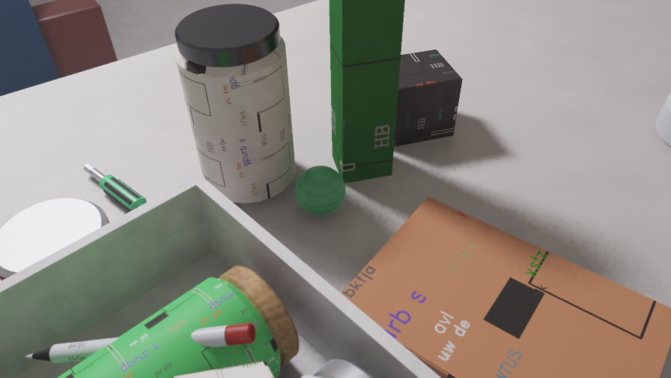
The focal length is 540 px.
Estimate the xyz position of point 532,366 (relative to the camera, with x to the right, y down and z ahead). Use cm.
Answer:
(12.2, 11.0, 33.7)

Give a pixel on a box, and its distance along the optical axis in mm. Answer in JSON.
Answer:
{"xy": [426, 98], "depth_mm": 511}

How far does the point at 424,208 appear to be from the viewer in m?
0.441

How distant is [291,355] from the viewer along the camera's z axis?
33.2 centimetres

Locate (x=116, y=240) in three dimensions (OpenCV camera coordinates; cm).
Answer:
(-14.7, 3.4, 36.3)

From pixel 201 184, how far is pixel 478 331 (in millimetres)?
216

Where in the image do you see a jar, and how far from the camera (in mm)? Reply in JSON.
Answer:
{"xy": [192, 313], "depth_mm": 305}

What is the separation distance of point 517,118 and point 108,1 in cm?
255.2

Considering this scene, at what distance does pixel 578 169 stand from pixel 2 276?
1.605 ft

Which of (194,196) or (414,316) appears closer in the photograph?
(414,316)

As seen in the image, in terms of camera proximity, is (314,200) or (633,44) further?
(633,44)

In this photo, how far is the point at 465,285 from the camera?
0.383 meters

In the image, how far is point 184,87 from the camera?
0.417 metres

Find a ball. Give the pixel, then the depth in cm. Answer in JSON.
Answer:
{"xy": [320, 190], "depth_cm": 44.1}

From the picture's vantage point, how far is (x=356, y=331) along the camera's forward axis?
30.6cm

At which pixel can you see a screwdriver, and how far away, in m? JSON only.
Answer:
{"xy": [117, 189], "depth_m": 0.475}

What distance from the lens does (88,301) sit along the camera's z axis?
0.372 m

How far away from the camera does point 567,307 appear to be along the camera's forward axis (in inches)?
14.50

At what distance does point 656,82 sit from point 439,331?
454mm

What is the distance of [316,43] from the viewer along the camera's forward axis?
2.307 feet

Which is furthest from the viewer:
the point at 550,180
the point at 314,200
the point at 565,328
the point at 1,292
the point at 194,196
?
the point at 550,180
